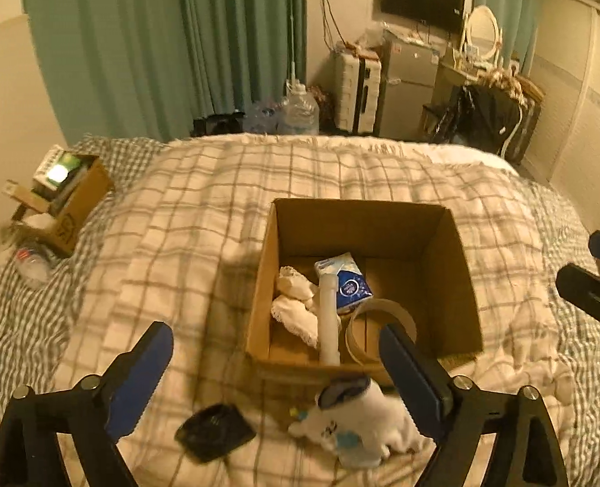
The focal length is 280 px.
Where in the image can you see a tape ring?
[378, 322]

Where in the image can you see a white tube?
(327, 319)

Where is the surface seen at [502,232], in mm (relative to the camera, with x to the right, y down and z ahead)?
(368, -19, 404)

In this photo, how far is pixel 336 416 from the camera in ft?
0.71

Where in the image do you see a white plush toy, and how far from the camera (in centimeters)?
(360,423), 20.9 centimeters

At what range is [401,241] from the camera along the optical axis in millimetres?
357

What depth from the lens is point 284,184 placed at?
0.47 meters

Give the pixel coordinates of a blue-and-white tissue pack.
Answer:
(342, 284)

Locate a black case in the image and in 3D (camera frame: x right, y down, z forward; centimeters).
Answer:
(217,432), at (-8.1, 19.4, 22.6)

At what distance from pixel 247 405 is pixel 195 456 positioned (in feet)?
0.28

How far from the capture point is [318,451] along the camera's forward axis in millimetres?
235

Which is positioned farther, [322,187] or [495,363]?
[322,187]

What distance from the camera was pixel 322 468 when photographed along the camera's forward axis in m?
0.22

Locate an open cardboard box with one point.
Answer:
(457, 257)

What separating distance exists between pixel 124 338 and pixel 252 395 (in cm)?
16.1

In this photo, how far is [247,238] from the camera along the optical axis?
0.39 m

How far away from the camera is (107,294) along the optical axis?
28.9 centimetres

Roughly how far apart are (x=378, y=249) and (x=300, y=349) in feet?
0.55

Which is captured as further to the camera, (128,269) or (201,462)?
(128,269)

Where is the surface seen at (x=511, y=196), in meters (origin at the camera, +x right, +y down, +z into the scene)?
(0.463, -0.100, 0.467)

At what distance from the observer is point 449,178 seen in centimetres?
51.0

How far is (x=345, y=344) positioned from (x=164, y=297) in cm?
23.1

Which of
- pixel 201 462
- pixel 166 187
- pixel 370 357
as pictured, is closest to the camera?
pixel 201 462
